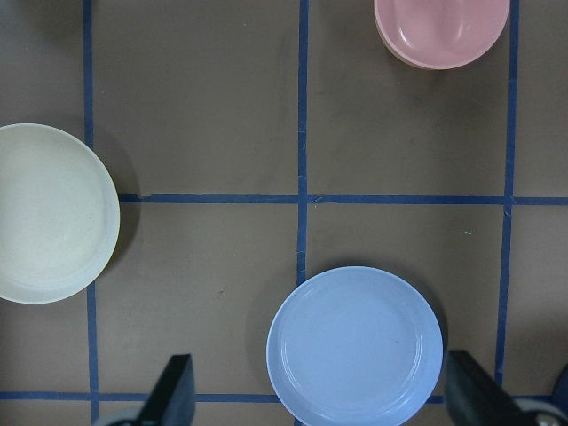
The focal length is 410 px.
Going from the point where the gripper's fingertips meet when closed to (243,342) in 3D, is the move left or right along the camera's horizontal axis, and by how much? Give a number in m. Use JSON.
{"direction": "left", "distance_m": 0.062}

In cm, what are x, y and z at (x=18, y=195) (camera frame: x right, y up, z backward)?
(-30.5, 2.0, -46.9)

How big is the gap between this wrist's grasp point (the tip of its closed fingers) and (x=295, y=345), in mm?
342

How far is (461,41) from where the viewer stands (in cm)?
45.7

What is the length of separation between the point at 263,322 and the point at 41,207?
28.8 centimetres

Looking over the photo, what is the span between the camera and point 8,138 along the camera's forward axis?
17.69 inches

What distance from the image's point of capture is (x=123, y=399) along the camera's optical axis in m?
0.494

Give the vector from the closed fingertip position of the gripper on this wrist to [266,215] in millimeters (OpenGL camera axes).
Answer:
(-34, 55, -320)

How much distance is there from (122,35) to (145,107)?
3.32 inches

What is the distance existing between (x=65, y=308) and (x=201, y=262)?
0.170 metres

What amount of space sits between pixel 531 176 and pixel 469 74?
0.138m

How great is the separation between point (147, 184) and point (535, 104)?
1.489 feet

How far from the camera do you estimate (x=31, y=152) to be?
462mm

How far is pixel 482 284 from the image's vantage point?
486mm

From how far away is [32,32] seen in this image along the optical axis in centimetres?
46.3

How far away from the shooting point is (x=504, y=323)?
0.489 metres

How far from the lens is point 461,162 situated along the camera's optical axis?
1.560 ft

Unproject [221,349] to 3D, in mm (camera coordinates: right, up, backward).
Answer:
(-77, -162, -491)

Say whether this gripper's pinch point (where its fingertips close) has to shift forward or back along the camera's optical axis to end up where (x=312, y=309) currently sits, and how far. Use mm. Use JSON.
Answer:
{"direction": "forward", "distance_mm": 325}

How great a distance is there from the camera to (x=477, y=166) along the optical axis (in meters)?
0.476

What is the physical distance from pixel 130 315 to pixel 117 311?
0.051ft

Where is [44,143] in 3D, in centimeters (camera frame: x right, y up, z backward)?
(-26.6, 7.7, -45.5)
